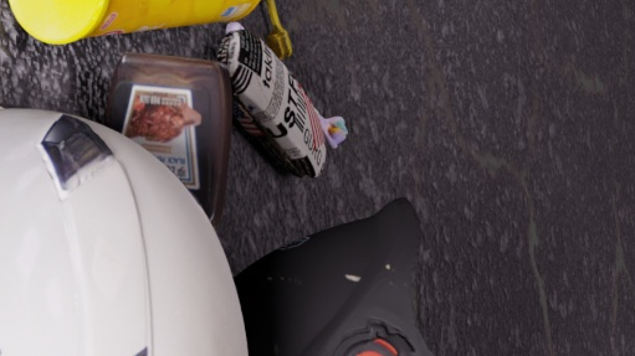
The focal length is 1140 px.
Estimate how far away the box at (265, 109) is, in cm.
90.0
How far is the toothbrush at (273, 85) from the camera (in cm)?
94.9
